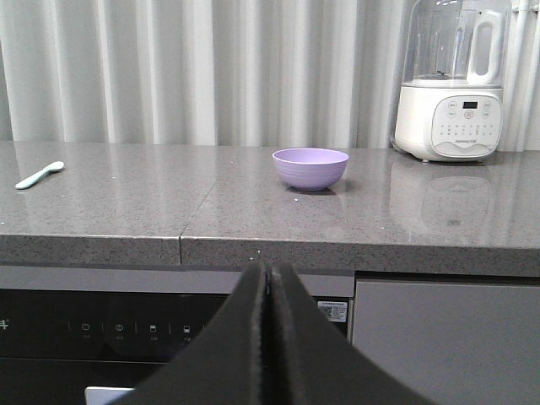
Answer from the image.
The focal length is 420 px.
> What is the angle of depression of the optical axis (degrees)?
19 deg.
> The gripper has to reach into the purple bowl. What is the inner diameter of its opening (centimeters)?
13cm.
